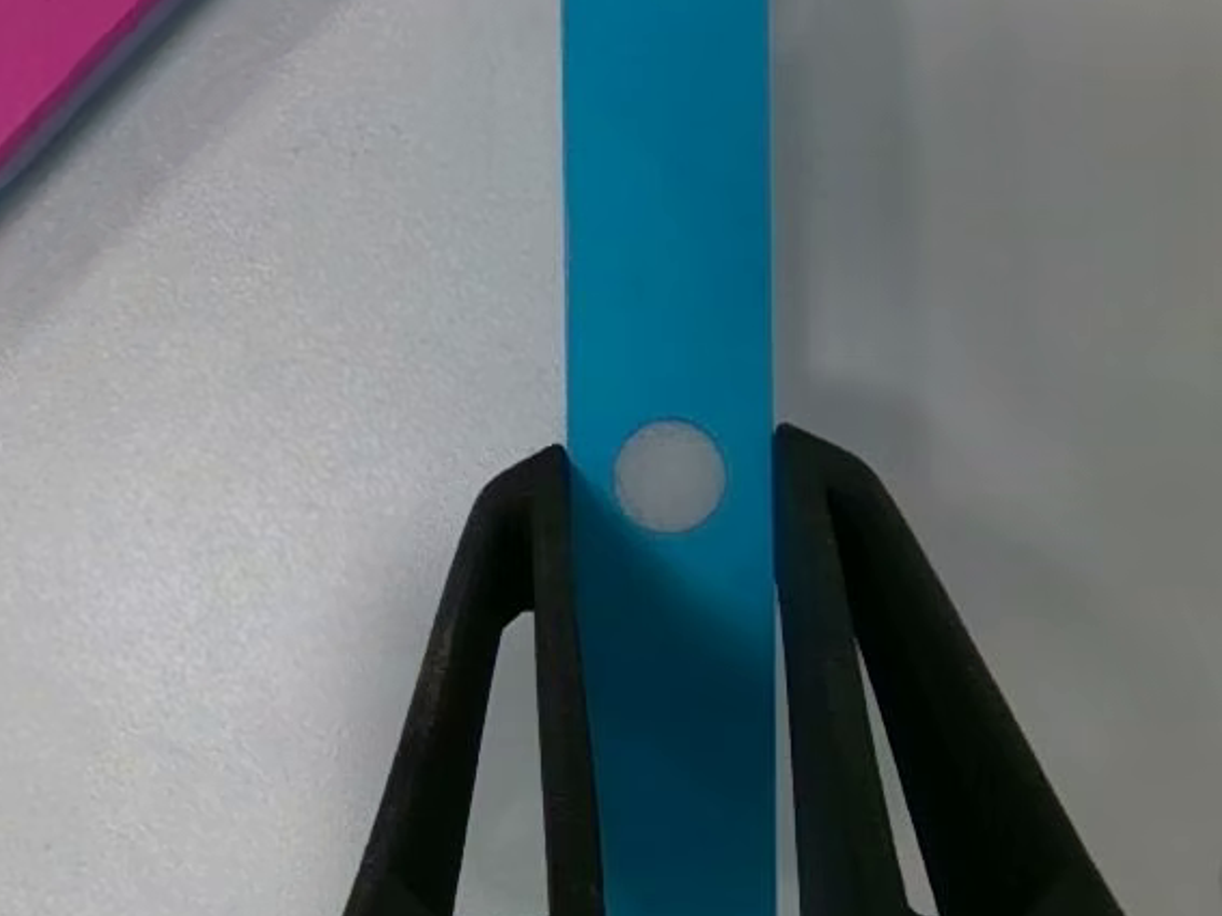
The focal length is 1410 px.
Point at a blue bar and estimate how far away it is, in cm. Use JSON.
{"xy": [667, 188], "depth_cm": 12.7}
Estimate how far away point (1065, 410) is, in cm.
14.6
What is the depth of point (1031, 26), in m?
0.142
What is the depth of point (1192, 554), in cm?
14.7
